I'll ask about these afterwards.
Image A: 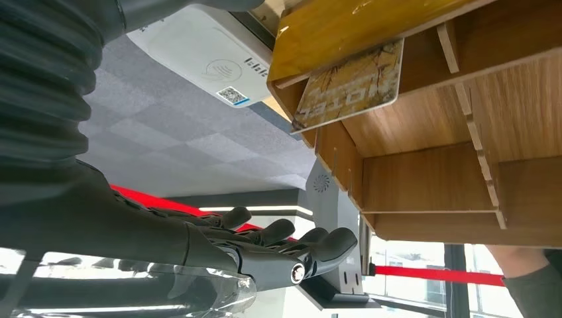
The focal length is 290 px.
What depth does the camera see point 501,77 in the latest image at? It's roughly 0.169 m from the lens.
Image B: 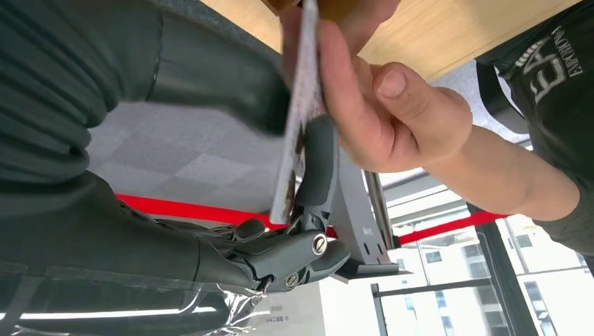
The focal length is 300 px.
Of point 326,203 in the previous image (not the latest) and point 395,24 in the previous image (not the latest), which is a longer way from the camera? Point 326,203 in the previous image (not the latest).
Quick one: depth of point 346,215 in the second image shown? Somewhere near 1.199 m.
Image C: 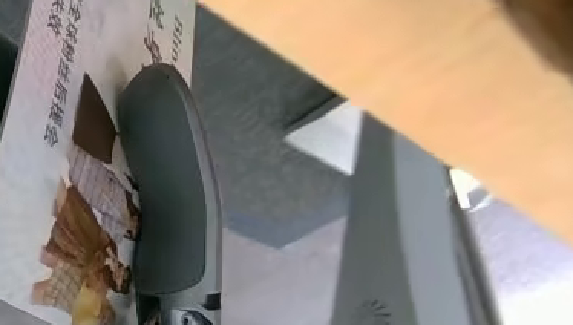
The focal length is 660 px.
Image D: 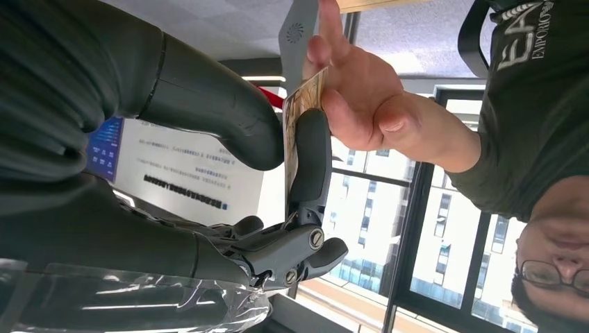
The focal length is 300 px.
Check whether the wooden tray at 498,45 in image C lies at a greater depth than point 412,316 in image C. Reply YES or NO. NO.
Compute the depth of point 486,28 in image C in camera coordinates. Close to 0.312 m.
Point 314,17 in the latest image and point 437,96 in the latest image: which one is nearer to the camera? Pretty sure it's point 314,17 in the latest image.
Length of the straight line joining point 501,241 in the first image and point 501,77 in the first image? Estimated: 0.110 m.
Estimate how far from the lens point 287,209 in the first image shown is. Maybe 3.279 m.
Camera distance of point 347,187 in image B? 1.278 m, roughly.
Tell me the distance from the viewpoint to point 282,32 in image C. That's 0.295 m.
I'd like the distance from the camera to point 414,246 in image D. Close to 2.859 m.
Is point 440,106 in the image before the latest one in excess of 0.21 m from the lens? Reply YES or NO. YES.
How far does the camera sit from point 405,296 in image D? Depth: 2.841 m.
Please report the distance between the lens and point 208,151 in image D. Looks like 2.978 m.
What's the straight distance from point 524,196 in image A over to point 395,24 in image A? About 0.158 m.
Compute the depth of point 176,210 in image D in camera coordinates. Depth: 3.144 m.
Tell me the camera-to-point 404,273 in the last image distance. 2.842 m, roughly.
